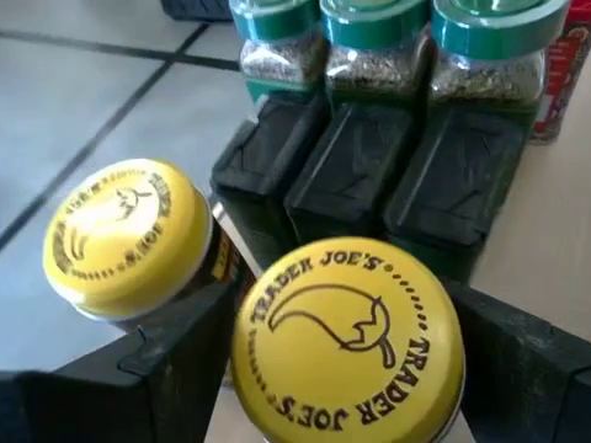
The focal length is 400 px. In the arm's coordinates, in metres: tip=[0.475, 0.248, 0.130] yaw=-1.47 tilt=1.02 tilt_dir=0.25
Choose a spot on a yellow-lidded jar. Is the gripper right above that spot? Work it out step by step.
Yellow-lidded jar: pixel (349, 341)
Spot straight below the gripper: (332, 295)
Error right in the image ≈ 0.006 m
Error up in the image ≈ -0.023 m
Image right, in the arm's axes = (cos(yaw), sin(yaw)) = (cos(-1.47), sin(-1.47)) = (0.101, -0.995)
Image up, in the arm's axes = (-sin(yaw), cos(yaw)) = (0.995, 0.101)
Move = error right × image right + error up × image up = 0.006 × (0.101, -0.995) + (-0.023) × (0.995, 0.101) = (-0.022, -0.008) m
Goal = tip + move = (0.475, 0.248) + (-0.022, -0.008) = (0.453, 0.240) m
Distance to move = √((-0.022)² + (-0.008)²) = 0.023 m
Lined up (within 0.02 m)? 0.023 ≥ 0.02, so no
